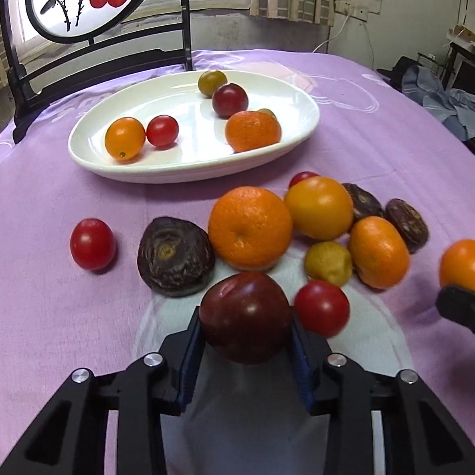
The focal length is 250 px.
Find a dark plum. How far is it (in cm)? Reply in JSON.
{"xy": [245, 316], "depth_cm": 9.1}
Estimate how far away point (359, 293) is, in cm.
13.8
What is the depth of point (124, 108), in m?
0.244
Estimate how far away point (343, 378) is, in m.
0.067
